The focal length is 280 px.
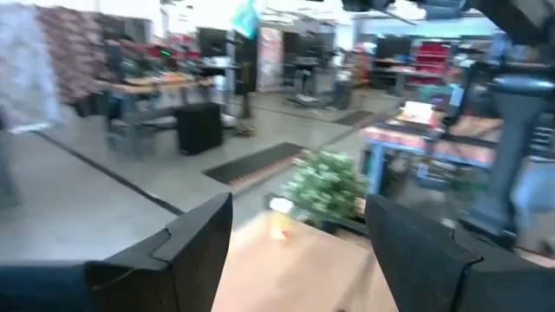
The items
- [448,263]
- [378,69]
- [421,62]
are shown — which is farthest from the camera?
[378,69]

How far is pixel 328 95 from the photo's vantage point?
6.13 m

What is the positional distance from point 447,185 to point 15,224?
11.482ft

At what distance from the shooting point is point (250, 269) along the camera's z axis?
37.7 centimetres

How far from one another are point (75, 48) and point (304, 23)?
13.418 feet

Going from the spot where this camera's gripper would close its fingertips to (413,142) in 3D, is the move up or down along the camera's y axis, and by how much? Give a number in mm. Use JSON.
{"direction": "up", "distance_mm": 104}

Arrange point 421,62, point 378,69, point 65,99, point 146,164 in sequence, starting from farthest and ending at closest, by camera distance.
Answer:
point 378,69
point 421,62
point 65,99
point 146,164

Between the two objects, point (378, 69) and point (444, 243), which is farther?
point (378, 69)

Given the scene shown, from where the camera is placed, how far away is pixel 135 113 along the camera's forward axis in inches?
135.89

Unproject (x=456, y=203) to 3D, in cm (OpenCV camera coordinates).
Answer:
(144.5, 36.7, 227.0)

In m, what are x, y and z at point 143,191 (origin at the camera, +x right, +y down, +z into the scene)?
(-1.303, 0.324, 2.684)

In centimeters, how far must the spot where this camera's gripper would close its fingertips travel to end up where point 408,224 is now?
4.0

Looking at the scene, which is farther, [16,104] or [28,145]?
[16,104]

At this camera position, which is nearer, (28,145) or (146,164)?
(146,164)

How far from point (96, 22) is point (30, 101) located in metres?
1.59

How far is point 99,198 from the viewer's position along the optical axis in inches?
100.21

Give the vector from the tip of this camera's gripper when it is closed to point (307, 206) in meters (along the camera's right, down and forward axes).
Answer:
(0.048, 0.081, 0.469)

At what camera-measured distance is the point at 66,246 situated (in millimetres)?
1916

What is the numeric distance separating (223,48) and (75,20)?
2.34 metres

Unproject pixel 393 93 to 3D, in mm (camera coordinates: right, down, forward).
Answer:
(2363, -1349, 5802)

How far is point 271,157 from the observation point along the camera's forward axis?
11.810ft

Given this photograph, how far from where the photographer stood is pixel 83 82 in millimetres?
4702

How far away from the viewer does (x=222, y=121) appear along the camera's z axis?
381.9 centimetres

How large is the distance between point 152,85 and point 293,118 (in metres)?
2.73

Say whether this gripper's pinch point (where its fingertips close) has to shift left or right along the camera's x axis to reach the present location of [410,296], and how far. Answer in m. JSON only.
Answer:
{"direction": "right", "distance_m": 0.027}

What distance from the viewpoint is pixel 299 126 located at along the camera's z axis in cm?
493.5

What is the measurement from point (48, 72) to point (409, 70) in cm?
620.4
